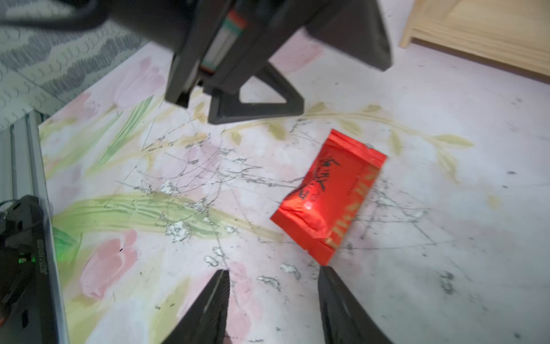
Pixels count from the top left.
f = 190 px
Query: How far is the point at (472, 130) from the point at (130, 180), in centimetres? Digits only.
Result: 36.5
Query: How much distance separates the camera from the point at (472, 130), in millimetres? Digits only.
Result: 174
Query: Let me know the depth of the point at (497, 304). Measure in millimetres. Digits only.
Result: 125
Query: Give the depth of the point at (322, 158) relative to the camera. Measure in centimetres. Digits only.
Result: 17.7
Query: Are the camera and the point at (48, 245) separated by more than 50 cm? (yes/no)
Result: No
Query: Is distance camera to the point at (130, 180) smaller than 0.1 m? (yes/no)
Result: No
